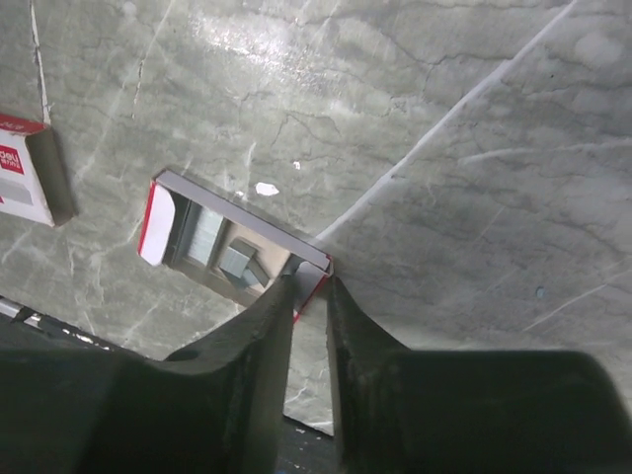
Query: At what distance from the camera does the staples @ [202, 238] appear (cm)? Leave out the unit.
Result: 15.1
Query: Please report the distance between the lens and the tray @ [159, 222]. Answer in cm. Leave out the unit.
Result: 14.5
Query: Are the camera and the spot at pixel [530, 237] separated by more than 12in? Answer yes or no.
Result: No
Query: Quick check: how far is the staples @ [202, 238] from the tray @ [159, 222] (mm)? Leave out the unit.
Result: 17
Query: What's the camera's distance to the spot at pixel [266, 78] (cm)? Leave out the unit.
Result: 11.2
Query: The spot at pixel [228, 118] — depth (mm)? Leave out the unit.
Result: 122
